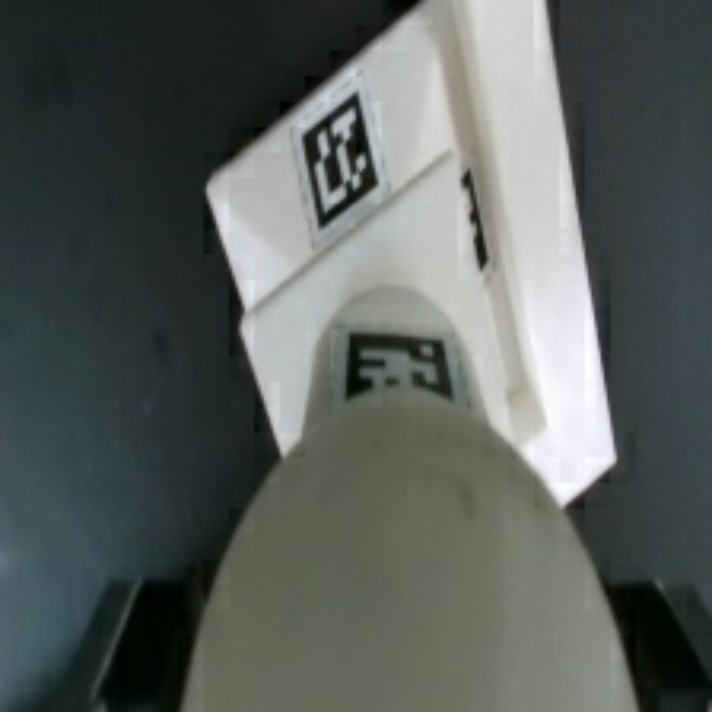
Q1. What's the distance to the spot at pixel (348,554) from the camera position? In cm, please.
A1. 6.1 cm

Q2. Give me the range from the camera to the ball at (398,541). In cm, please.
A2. 6.1 cm

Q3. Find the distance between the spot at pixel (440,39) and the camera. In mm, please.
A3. 157 mm

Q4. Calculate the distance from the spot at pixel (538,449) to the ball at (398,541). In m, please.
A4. 0.125 m

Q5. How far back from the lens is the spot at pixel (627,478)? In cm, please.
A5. 20.9 cm

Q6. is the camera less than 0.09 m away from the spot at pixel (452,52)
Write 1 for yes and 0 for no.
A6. 0

